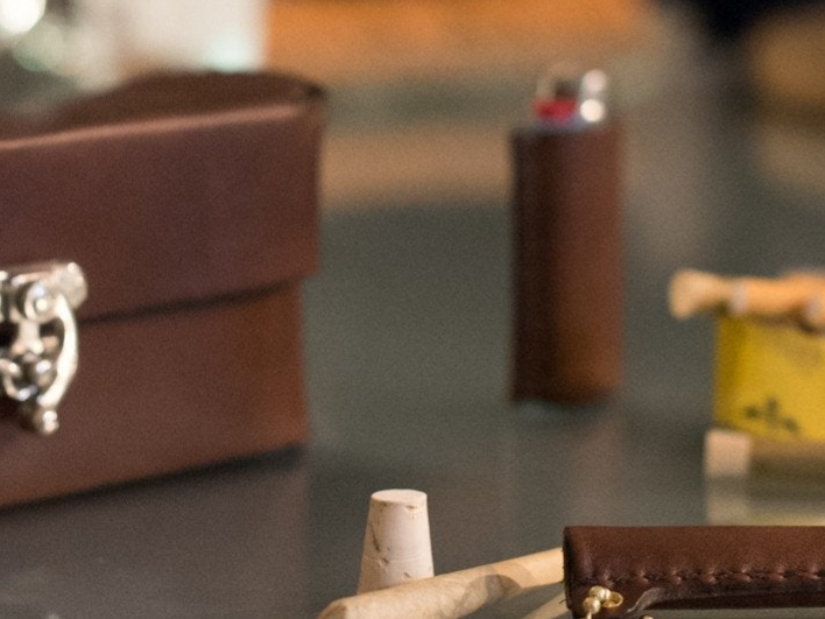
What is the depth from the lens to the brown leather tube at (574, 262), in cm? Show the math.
Opposite edges: (567, 130), (567, 404)
Physical span parallel to the image plane ≈ 5.9 cm
Span in the image = 404 - 130 = 274 px
Focal length ≈ 4200 px
Depth = focal length · physical span / span in the image = 4200 · 5.9 / 274 = 90.4 cm
